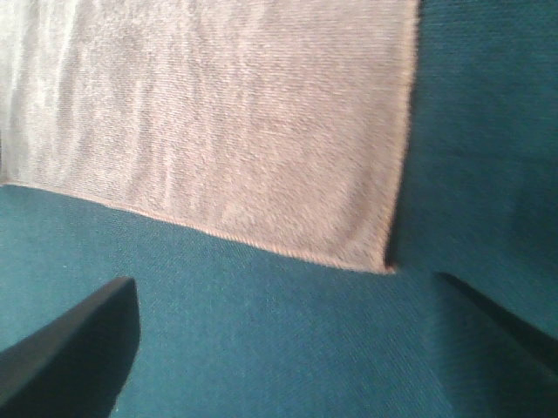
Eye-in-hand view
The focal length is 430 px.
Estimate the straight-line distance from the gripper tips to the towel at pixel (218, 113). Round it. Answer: 12 centimeters
